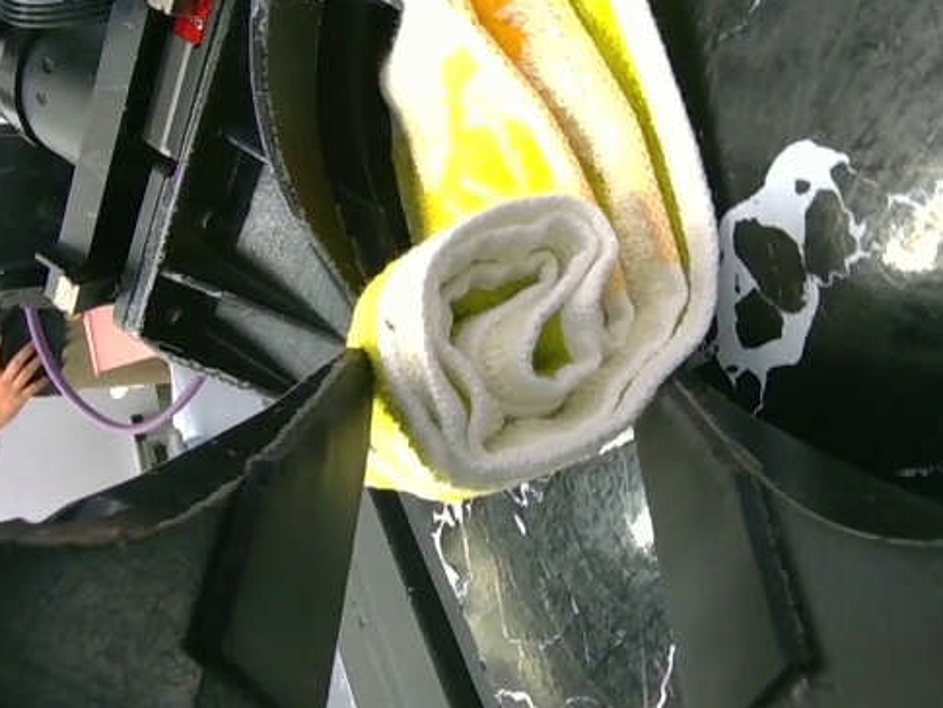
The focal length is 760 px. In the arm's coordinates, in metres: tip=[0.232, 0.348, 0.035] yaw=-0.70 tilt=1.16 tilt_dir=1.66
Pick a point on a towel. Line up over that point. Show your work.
Towel: at (551, 296)
Where the gripper would land: (608, 346)
Offset right in the image ≈ 0.018 m, ignoring height (the point only appears left of the landing spot because of the viewpoint)
Offset up in the image ≈ 0.017 m
Image right, in the arm's axes = (cos(yaw), sin(yaw)) = (cos(-0.70), sin(-0.70)) = (0.765, -0.644)
Image up, in the arm's axes = (-sin(yaw), cos(yaw)) = (0.644, 0.765)
Move = offset right × image right + offset up × image up = 0.018 × (0.765, -0.644) + 0.017 × (0.644, 0.765) = (0.025, 0.001) m
Target = tip + move = (0.232, 0.348) + (0.025, 0.001) = (0.257, 0.349) m
Length of the move = √(0.025² + 0.001²) = 0.025 m
Lined up before the move (within 0.02 m)? 0.025 ≥ 0.02, so no
